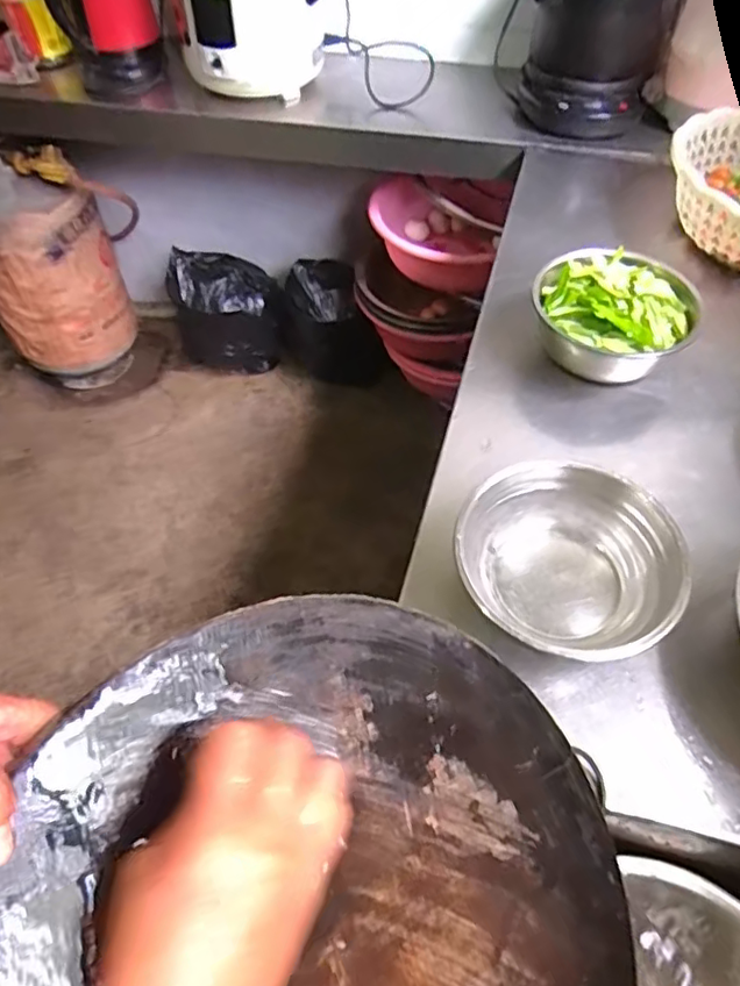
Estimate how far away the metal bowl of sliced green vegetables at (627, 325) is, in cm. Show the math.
Endpoints: (535, 311), (701, 311)
Actual span: about 19.8 cm
Span in pixels = 701 - 535 = 166 px
Focal length: about 650 px
Distance from the camera = focal length * actual span / span in pixels = 650 * 19.8 / 166 = 77.5 cm
